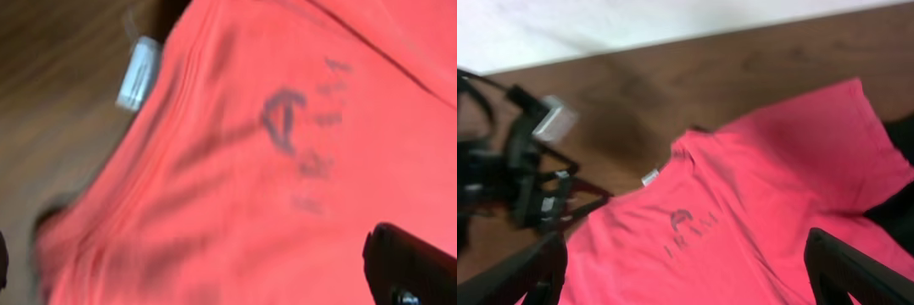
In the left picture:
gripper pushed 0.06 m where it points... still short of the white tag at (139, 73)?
Yes

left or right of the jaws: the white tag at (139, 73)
Left

